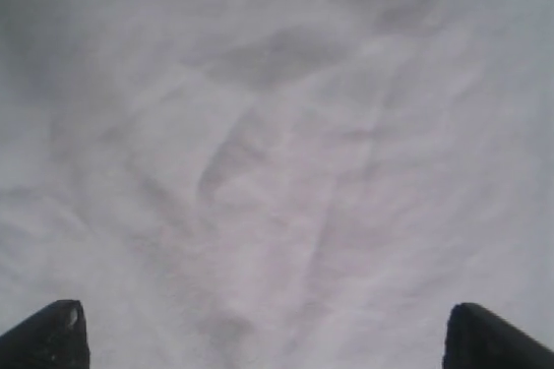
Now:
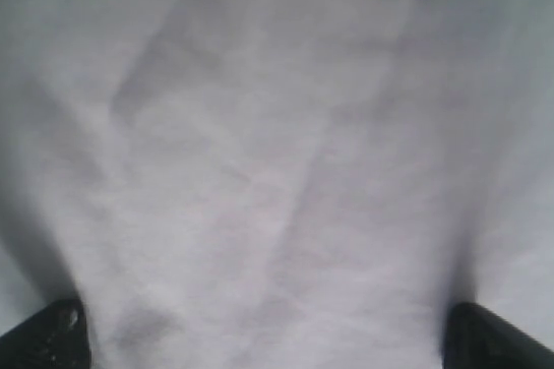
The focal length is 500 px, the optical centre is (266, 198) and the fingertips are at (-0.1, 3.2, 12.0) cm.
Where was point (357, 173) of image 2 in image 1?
[357, 214]
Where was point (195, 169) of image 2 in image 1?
[253, 221]
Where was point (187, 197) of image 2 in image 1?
[249, 240]
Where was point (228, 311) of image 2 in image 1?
[280, 313]
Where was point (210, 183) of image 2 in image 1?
[263, 229]
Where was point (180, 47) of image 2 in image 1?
[239, 147]
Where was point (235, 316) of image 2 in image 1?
[284, 316]
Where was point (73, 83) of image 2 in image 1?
[172, 176]
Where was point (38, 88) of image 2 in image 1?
[150, 182]
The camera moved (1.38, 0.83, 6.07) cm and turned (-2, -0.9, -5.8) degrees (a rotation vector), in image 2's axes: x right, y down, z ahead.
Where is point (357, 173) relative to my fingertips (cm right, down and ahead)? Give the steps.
Match in image 1: (357, 214)
Lens distortion: small
Without the rotation = (357, 214) rotated by (2, 0.9, 5.8) degrees = (364, 206)
Shift in y = 206 − 173 = 33 px
Pixels from centre = 206 − 198 = 8 px
Depth = (focal length × move down − pixels from centre × move ahead) ÷ shift = (500 × 0.83 − 8 × 6.07) ÷ 33 = (415 − 48.56) ÷ 33 = 366.44 ÷ 33 = 11.1 cm
Right of the camera = (x − centre x) × depth ÷ focal length = (357 − 266) × 11.1 ÷ 500 = 2.0 cm
Down from the camera = (y − centre y) × depth ÷ focal length = (173 − 198) × 11.1 ÷ 500 = -0.6 cm
From the fingertips = (right, down, depth) − fingertips = (2.0, -0.6, 11.1) − (-0.1, 3.2, 12.0) = (2.1, -3.8, -0.9) cm
Would closing now pinch that exact spot? no
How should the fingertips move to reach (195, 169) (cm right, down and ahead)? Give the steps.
Match in image 1: (253, 221)
Lens distortion: small
Without the rotation = (253, 221) rotated by (2, 0.9, 5.8) degrees = (259, 203)
Shift in x = 259 − 195 = 64 px
Pixels from centre = 259 − 266 = -7 px
Depth = (focal length × move right − pixels from centre × move ahead) ÷ shift = (500 × 1.38 − (-7) × 6.07) ÷ 64 = (690 − (-42.49)) ÷ 64 = 732.49 ÷ 64 = 11.4 cm
Right of the camera = (x − centre x) × depth ÷ focal length = (195 − 266) × 11.4 ÷ 500 = -1.6 cm
Down from the camera = (y − centre y) × depth ÷ focal length = (169 − 198) × 11.4 ÷ 500 = -0.7 cm
From the fingertips = (right, down, depth) − fingertips = (-1.6, -0.7, 11.4) − (-0.1, 3.2, 12.0) = (-1.5, -3.9, -0.6) cm
Would closing now pinch that exact spot? no
